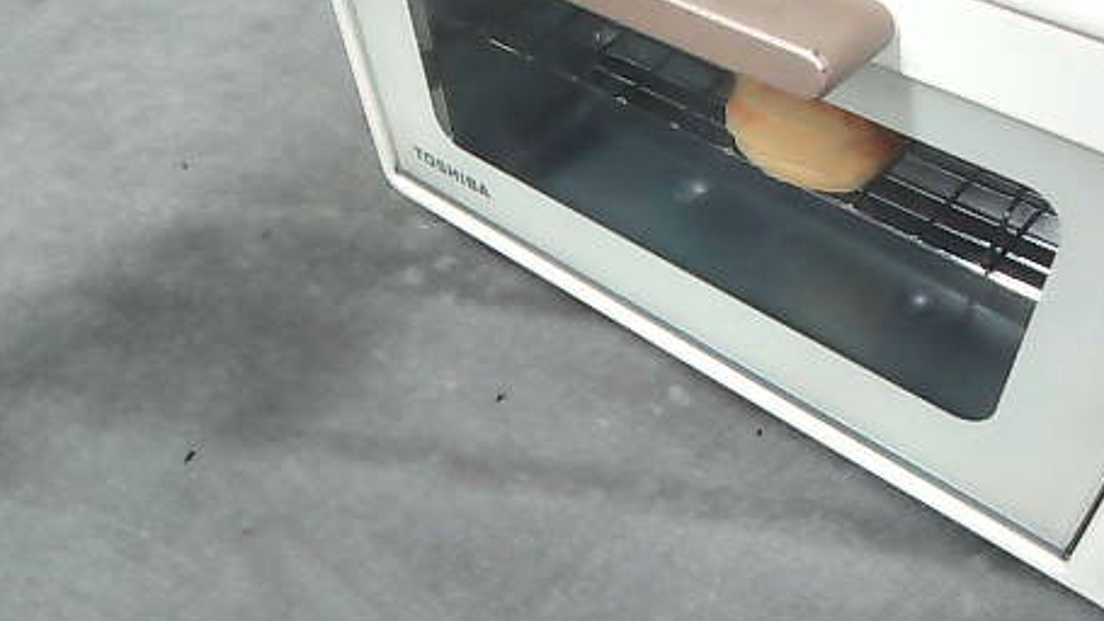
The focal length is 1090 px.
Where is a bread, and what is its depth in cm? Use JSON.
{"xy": [811, 144], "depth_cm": 31.4}
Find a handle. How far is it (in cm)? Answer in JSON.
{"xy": [782, 30], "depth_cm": 22.9}
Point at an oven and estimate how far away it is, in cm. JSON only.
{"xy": [627, 71], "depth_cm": 47.4}
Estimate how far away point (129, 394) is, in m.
0.443
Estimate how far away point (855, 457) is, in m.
0.360
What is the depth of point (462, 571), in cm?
37.9
